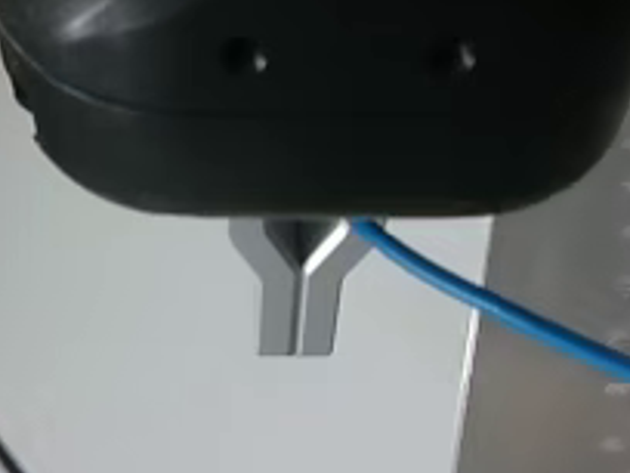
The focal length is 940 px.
### Length of the straight line joining the spot at pixel 430,239 and the spot at pixel 554,437?
A) 2 cm
B) 9 cm
C) 5 cm
B)

### Estimate the distance that separates the spot at pixel 585,205 and the spot at pixel 455,245. I need it in centimetres. Roughly is fine.
5 cm

### In this picture, how far from the camera is the spot at pixel 495,418?
A) 33 cm
B) 11 cm
C) 59 cm
D) 19 cm
A)

### Quick one: depth of the spot at pixel 554,437?
A) 33 cm
B) 137 cm
C) 53 cm
D) 85 cm
A)

